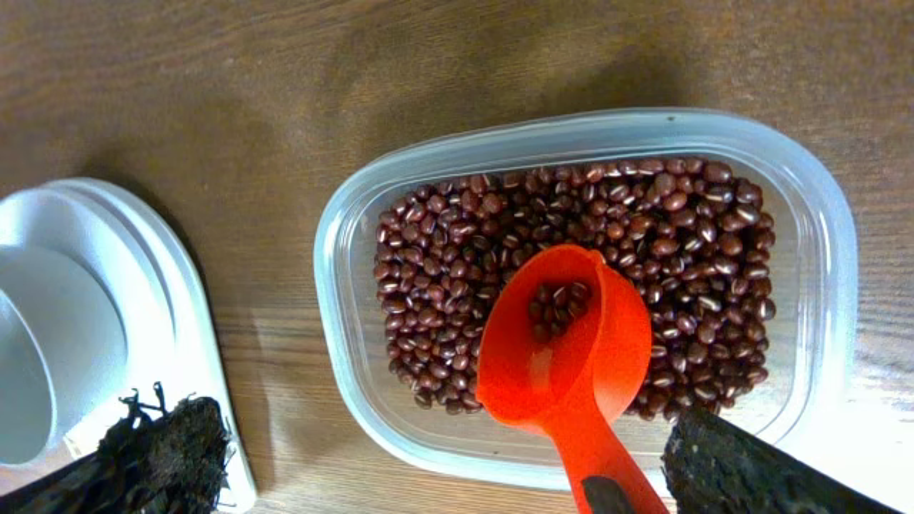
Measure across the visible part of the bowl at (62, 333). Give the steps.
Physical size: about 9.1 cm
Edges: (63, 256), (63, 434)
Apparent size = 434 - 256 = 178 px
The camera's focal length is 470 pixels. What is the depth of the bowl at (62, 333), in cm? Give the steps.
Distance = focal length * physical size / apparent size = 470 * 9.1 / 178 = 24.0 cm
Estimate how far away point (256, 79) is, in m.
0.241
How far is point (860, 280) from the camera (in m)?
0.178
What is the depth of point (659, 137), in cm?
12.4
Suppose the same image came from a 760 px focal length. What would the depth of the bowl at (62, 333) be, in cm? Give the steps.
Distance = focal length * physical size / apparent size = 760 * 9.1 / 178 = 38.9 cm
